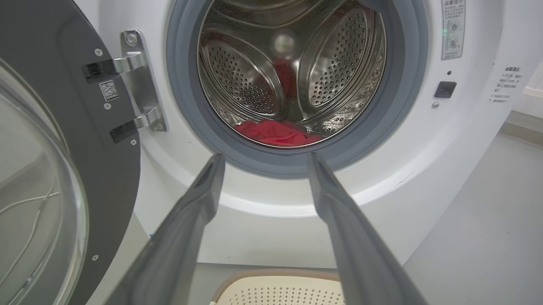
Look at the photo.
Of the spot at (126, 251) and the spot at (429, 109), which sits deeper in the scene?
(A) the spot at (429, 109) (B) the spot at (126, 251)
(B) the spot at (126, 251)
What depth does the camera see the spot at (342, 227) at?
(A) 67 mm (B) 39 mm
(A) 67 mm
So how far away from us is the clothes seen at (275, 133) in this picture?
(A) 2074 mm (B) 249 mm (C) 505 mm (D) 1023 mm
(C) 505 mm
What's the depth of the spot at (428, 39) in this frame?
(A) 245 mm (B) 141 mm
(A) 245 mm
